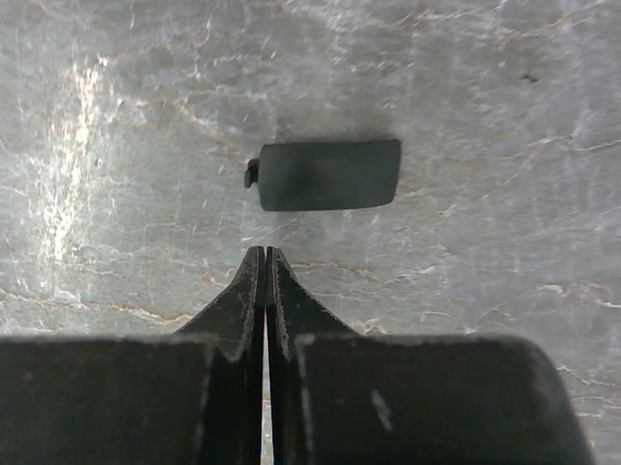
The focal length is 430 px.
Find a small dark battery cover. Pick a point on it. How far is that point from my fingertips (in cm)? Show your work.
Where the fingertips would meet: at (264, 256), depth: about 14.9 cm
Small dark battery cover: at (341, 175), depth: about 16.8 cm
Ahead = object depth - fingertip depth = 16.8 - 14.9 = 1.9 cm
Right of the fingertips: about 3.0 cm
Down from the fingertips: about -2.9 cm
Straight-line distance = sqrt(ahead^2 + right^2 + down^2) = sqrt(1.9^2 + 3.0^2 + (-2.9)^2) = 4.6 cm
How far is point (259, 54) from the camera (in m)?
0.160
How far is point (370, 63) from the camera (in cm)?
16.4
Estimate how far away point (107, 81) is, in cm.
15.8
